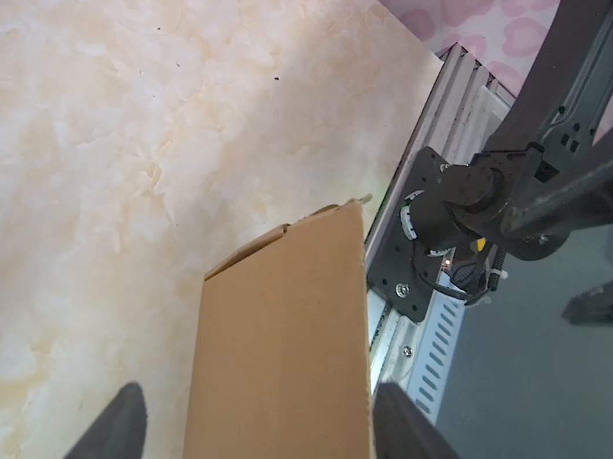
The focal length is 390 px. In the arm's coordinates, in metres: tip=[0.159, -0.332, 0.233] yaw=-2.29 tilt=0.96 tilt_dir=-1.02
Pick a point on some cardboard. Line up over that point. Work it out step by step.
Cardboard: at (279, 435)
Where the gripper would land: (140, 383)
Error right in the picture ≈ 0.043 m
Error up in the picture ≈ -0.017 m
Picture right, in the arm's axes = (cos(yaw), sin(yaw)) = (cos(-2.29), sin(-2.29)) = (-0.659, -0.752)
Picture up, in the arm's axes = (-sin(yaw), cos(yaw)) = (0.752, -0.659)
Move = error right × picture right + error up × picture up = 0.043 × (-0.659, -0.752) + (-0.017) × (0.752, -0.659) = (-0.041, -0.021) m
Goal = tip + move = (0.159, -0.332) + (-0.041, -0.021) = (0.118, -0.353) m
Length of the move = √((-0.041)² + (-0.021)²) = 0.046 m
Lined up to begin with (within 0.02 m)? 0.046 ≥ 0.02, so no
